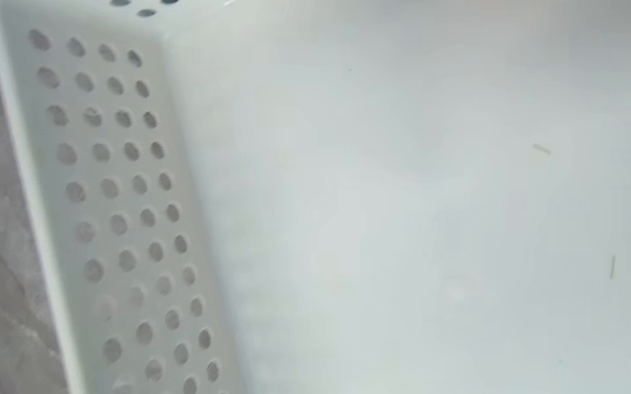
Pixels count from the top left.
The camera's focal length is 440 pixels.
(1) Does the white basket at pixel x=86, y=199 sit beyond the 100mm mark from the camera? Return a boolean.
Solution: true
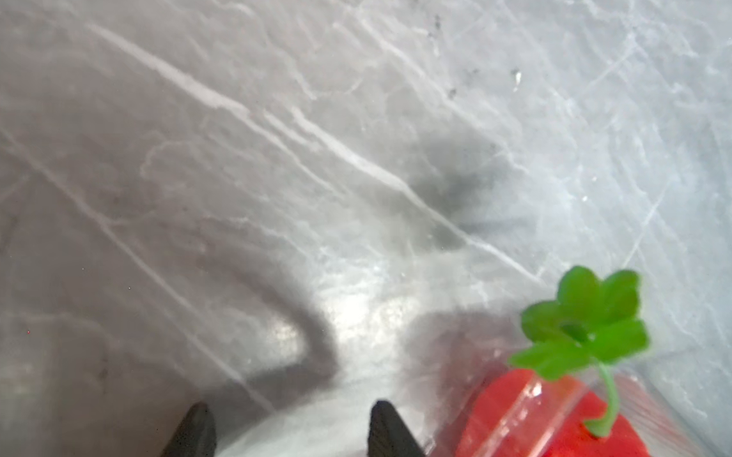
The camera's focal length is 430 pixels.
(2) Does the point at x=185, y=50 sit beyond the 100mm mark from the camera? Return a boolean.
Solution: false
